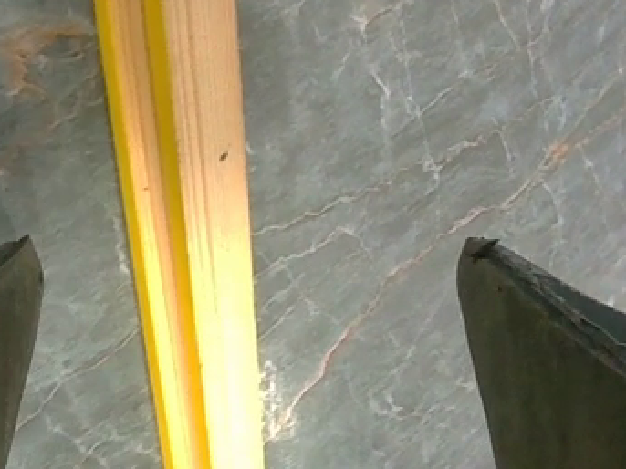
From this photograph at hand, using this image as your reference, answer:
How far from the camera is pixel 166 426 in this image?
0.207 m

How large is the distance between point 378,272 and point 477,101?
2.25 inches

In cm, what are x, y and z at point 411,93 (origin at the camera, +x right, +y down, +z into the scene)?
(2.6, -3.8, 21.0)

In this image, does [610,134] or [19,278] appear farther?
[610,134]

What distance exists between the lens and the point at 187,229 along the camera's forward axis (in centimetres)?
16.8

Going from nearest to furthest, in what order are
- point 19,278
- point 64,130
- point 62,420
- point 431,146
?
point 19,278 → point 64,130 → point 62,420 → point 431,146

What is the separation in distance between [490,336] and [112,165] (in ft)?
0.273

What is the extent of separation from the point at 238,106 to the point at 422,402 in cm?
15.5

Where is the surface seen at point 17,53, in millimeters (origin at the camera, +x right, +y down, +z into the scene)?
(-55, -33, 141)

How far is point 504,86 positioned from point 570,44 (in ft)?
0.095

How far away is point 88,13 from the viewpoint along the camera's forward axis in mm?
145

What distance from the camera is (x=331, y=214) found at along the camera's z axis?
0.212 metres

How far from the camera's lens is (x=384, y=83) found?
202 millimetres

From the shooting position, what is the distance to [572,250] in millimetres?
300

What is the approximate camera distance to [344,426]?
0.855 feet

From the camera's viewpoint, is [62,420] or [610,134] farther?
[610,134]

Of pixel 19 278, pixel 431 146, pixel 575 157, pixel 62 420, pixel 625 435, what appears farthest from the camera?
pixel 575 157

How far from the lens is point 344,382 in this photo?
250 mm

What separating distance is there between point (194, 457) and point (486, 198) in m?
0.118

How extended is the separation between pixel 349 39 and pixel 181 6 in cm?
5.5

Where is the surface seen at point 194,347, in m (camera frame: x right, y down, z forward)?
(-0.028, 0.026, 0.188)

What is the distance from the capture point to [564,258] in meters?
0.299

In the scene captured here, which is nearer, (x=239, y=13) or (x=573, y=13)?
(x=239, y=13)
